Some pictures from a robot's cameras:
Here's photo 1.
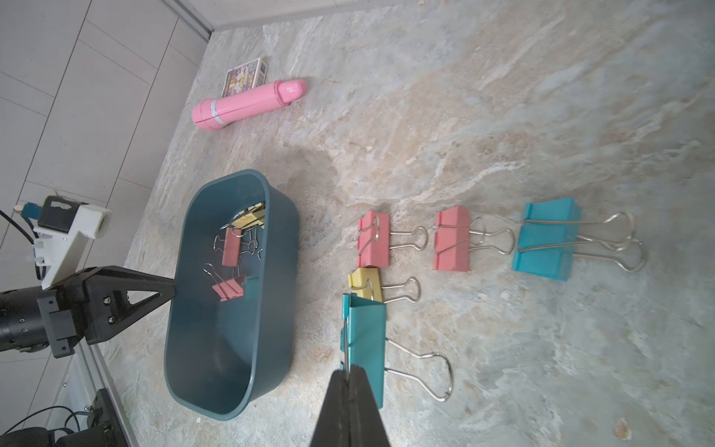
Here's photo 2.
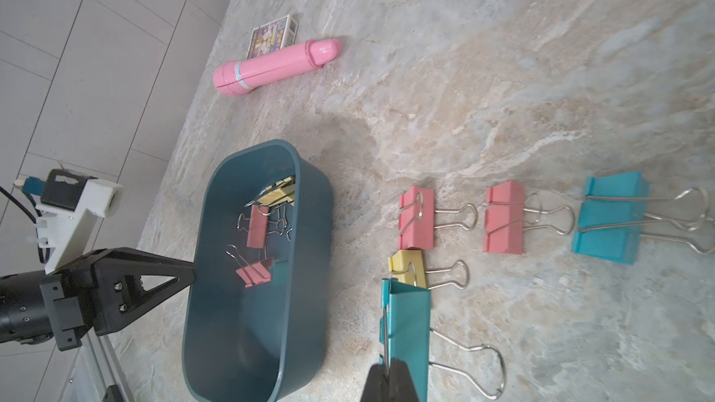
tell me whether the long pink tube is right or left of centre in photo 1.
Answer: left
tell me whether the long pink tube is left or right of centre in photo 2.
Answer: left
